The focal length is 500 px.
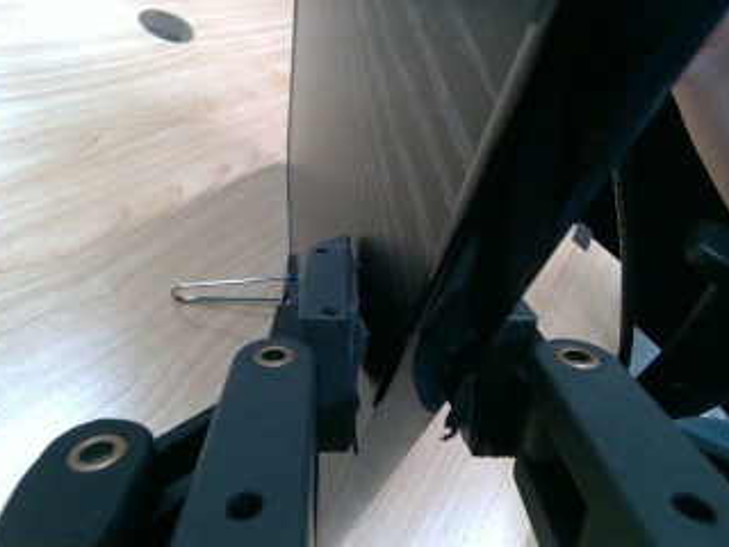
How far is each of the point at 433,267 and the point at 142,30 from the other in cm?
46.6

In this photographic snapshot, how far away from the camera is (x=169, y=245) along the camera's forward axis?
1.017ft

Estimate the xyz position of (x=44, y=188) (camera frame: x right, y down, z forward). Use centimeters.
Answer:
(-19.5, -5.2, 29.1)

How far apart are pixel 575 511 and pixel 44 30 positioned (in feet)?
1.53

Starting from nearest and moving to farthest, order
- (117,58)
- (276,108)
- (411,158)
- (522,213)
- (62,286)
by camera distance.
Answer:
(522,213) → (411,158) → (62,286) → (117,58) → (276,108)

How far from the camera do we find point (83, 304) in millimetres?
261

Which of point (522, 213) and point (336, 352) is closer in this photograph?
point (522, 213)

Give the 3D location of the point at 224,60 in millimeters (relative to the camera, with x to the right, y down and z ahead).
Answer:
(-132, -201, 458)

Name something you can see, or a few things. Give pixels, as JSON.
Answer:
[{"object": "board", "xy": [374, 172]}, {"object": "wire paper clip", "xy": [226, 292]}]

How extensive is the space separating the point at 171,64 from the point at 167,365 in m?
0.28

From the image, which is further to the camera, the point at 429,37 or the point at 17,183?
the point at 17,183

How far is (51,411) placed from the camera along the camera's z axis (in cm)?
22.5

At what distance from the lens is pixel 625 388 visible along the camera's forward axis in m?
0.07

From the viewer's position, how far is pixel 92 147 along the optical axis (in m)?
0.33

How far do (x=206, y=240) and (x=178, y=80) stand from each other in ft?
0.56

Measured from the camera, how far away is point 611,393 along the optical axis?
0.07 m

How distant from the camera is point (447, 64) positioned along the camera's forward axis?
68 millimetres

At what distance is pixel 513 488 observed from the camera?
0.33 meters
